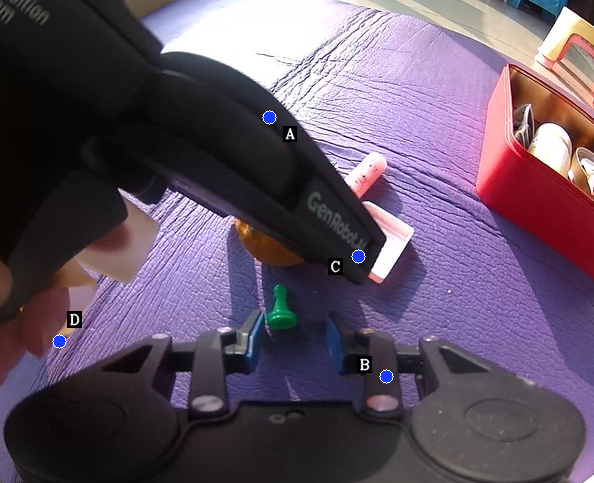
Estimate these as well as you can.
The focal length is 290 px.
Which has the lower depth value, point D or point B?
Point B is closer to the camera.

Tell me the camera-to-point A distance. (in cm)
5.1 cm, roughly.

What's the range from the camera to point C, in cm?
Point C sits about 8.8 cm away.

